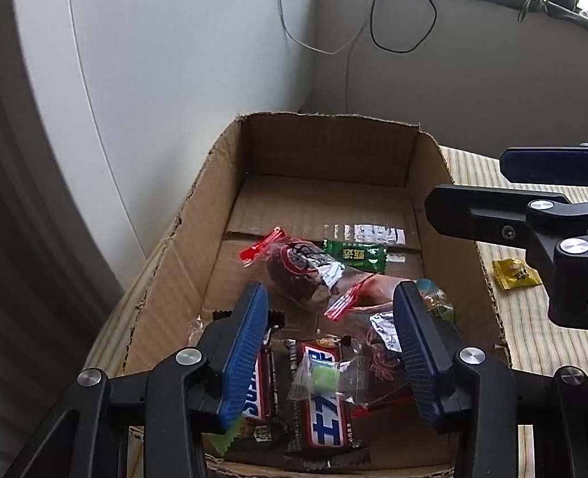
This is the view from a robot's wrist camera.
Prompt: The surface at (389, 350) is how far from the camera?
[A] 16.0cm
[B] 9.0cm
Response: A

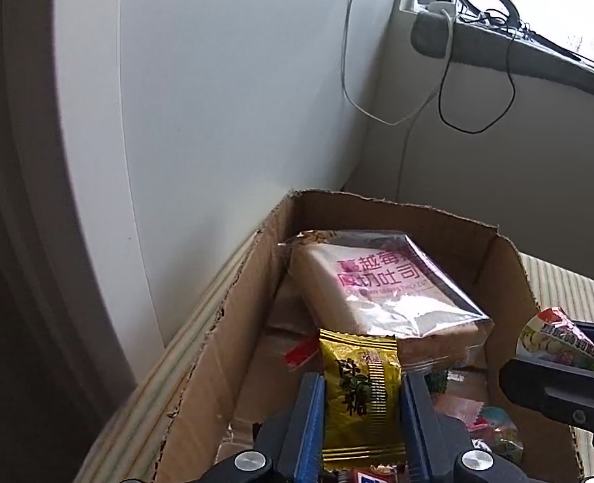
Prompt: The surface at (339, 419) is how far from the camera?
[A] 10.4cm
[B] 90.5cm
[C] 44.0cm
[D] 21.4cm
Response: A

